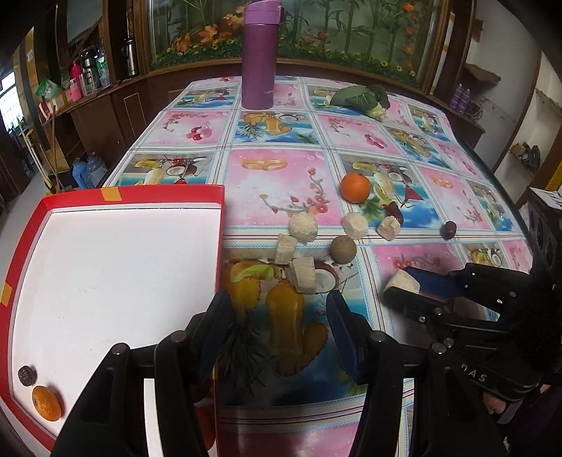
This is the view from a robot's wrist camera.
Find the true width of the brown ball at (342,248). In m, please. around 0.023m
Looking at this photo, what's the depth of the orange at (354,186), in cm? around 20.7cm
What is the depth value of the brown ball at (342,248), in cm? around 17.1cm
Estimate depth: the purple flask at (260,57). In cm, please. around 27.5cm
